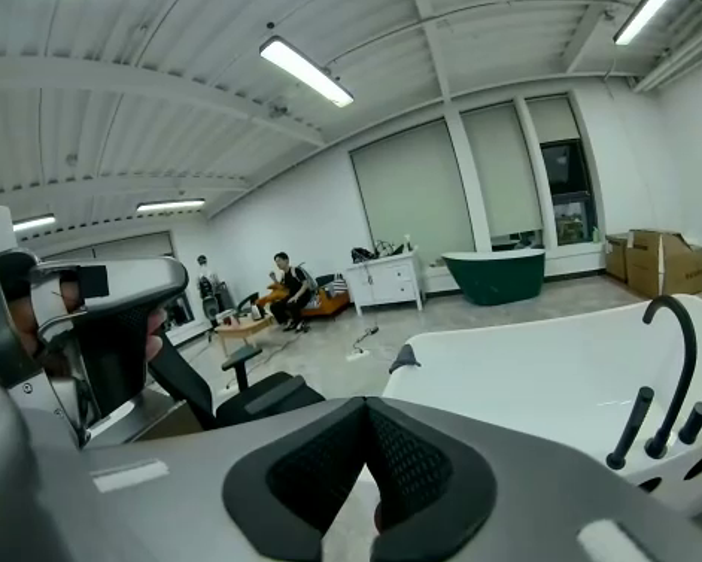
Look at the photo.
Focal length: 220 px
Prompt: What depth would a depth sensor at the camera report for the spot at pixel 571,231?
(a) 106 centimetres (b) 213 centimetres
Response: b

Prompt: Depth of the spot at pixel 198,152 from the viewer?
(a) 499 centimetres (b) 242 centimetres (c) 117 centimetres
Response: b

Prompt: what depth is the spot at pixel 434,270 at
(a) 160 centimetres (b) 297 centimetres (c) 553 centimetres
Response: b

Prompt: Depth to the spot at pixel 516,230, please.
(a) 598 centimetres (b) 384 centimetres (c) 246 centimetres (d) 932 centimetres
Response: c

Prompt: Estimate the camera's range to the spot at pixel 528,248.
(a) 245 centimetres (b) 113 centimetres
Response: a

